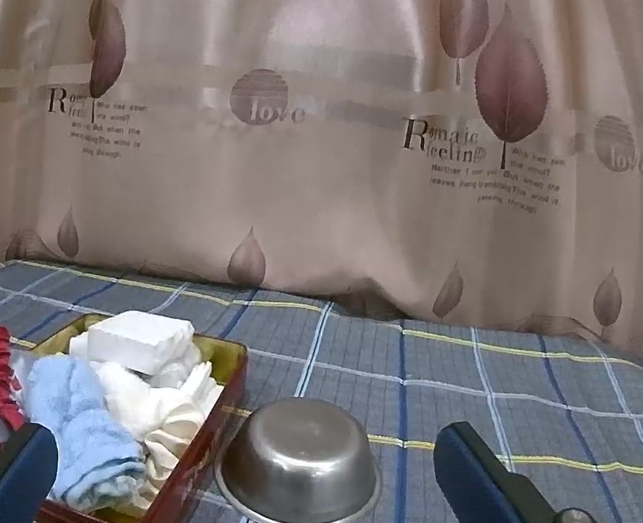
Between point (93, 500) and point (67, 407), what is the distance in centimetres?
6.8

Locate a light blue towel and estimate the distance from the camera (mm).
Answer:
[82,426], 238 mm

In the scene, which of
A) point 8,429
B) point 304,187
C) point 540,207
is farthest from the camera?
point 304,187

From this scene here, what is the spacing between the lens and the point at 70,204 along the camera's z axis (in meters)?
0.61

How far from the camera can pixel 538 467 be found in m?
0.35

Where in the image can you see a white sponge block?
(139, 336)

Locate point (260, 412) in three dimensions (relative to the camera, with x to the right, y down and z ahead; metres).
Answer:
(-0.043, 0.112, 0.321)

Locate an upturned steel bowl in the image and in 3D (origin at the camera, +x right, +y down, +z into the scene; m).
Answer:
[300,474], at (-0.010, 0.139, 0.272)

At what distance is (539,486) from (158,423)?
31.7 centimetres

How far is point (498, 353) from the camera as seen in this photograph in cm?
55.2

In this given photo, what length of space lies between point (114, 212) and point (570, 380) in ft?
2.18

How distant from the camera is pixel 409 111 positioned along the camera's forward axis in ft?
1.81

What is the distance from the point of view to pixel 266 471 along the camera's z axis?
0.28 m

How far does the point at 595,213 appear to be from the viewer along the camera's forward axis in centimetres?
55.2

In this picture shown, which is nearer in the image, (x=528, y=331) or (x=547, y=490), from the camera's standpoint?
(x=547, y=490)

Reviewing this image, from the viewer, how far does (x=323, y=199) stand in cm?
59.1

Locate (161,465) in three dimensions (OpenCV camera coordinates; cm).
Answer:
(-9.9, 13.0, 25.1)

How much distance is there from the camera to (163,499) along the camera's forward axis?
210 millimetres

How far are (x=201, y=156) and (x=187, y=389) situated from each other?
1.112 ft

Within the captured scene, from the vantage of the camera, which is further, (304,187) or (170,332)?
(304,187)
